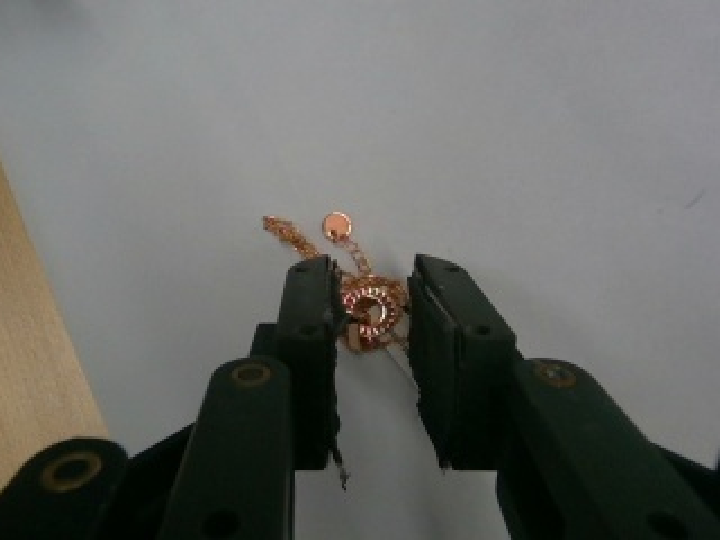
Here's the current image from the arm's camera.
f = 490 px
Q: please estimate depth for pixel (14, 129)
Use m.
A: 0.131m
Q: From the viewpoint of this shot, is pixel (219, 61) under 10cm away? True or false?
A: false
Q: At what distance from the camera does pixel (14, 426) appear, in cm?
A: 13.4cm
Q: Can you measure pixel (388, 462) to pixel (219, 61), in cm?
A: 11.6cm
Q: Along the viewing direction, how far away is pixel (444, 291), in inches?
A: 3.3in
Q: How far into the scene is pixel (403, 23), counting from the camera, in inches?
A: 5.3in
